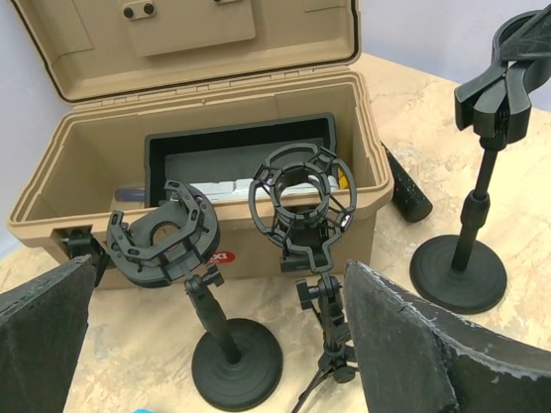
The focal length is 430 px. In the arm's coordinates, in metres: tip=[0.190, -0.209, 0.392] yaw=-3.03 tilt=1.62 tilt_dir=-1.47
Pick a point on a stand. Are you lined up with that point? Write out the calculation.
Stand: pixel (237, 358)
Spot straight below the gripper: below the picture
Error right in the picture ≈ -0.074 m
Error up in the picture ≈ 0.127 m
Picture right, in the arm's axes = (cos(yaw), sin(yaw)) = (cos(-3.03), sin(-3.03)) = (-0.994, -0.111)
Picture up, in the arm's axes = (-sin(yaw), cos(yaw)) = (0.111, -0.994)
Move = error right * picture right + error up * picture up = -0.074 * (-0.994, -0.111) + 0.127 * (0.111, -0.994) = (0.088, -0.118) m
New position = tip + move = (0.190, -0.209) + (0.088, -0.118) = (0.278, -0.327) m
Distance to move = sqrt(0.088^2 + (-0.118)^2) = 0.147 m
Lined up (within 0.02 m)? 0.147 >= 0.02, so no
